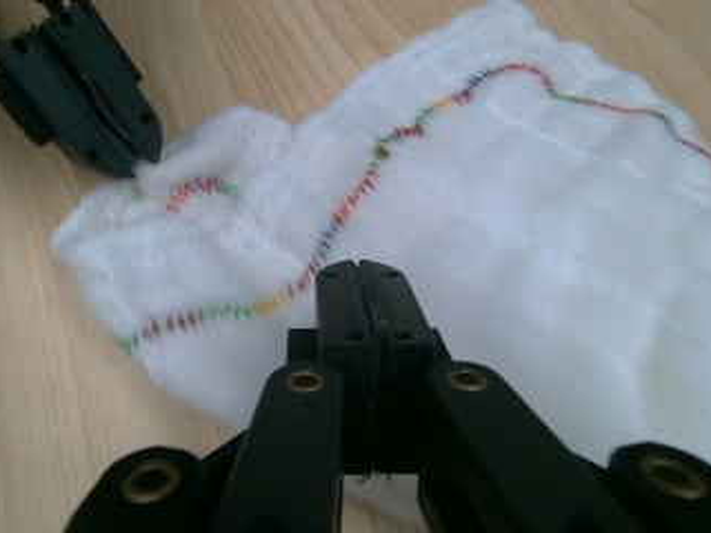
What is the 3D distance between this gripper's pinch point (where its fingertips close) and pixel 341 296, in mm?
22

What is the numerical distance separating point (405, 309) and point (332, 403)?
0.027 metres

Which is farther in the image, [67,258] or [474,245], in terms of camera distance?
[474,245]

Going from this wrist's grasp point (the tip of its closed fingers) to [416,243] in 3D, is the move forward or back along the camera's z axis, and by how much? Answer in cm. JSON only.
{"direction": "forward", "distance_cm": 2.1}

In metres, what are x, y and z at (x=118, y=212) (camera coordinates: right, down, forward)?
(-0.058, -0.013, 0.114)

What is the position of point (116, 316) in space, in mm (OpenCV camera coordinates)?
(-51, 11, 99)

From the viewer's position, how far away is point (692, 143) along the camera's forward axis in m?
0.187

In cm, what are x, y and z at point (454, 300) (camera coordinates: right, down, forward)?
(2.5, 0.9, 12.8)

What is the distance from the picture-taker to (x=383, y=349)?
80 millimetres

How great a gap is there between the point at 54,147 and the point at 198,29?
0.064m

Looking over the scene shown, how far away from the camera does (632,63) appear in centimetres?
19.9

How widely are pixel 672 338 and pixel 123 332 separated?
13.3 cm

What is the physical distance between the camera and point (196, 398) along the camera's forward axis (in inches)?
3.75

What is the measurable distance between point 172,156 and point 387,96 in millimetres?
78

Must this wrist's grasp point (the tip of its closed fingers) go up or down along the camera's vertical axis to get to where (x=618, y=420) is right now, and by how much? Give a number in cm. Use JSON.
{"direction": "down", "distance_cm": 2.7}

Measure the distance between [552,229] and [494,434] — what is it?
3.89 inches

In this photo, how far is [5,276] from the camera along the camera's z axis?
121 mm

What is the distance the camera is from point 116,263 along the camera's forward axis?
105 millimetres

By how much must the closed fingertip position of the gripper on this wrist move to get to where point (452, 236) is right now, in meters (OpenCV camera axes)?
(0.027, -0.017, 0.025)

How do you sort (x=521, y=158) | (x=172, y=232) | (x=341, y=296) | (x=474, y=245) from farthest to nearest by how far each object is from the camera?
1. (x=521, y=158)
2. (x=474, y=245)
3. (x=172, y=232)
4. (x=341, y=296)

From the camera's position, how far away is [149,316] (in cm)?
10.1

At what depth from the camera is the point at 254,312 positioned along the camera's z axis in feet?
0.355

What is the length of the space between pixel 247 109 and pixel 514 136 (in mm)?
89

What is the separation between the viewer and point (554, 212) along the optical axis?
0.151m

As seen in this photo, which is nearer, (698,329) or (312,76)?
(698,329)

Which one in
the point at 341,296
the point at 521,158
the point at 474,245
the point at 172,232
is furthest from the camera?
the point at 521,158

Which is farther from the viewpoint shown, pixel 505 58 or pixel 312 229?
pixel 505 58
